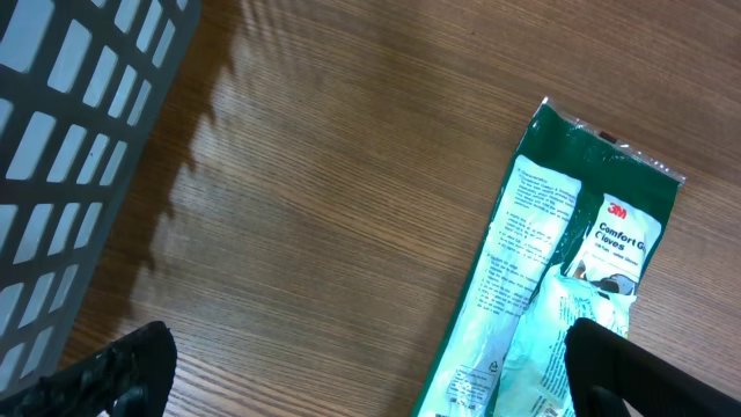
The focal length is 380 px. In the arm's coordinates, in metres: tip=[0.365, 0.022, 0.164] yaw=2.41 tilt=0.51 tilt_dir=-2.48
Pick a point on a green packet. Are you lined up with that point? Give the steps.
Green packet: pixel (585, 200)
Going straight down, the gripper lands at: (344, 266)
Offset right in the image ≈ 0.178 m
Offset up in the image ≈ 0.050 m
Image right, in the arm's axes = (cos(yaw), sin(yaw)) = (cos(2.41), sin(2.41)) = (-0.744, 0.668)
Image up, in the arm's axes = (-sin(yaw), cos(yaw)) = (-0.668, -0.744)
Move = offset right · image right + offset up · image up = 0.178 · (-0.744, 0.668) + 0.050 · (-0.668, -0.744) = (-0.166, 0.082) m
Goal = tip + move = (0.365, 0.022) + (-0.166, 0.082) = (0.199, 0.104) m
Length of the move = √((-0.166)² + 0.082²) = 0.185 m
Lined up (within 0.02 m)? 0.185 ≥ 0.02, so no
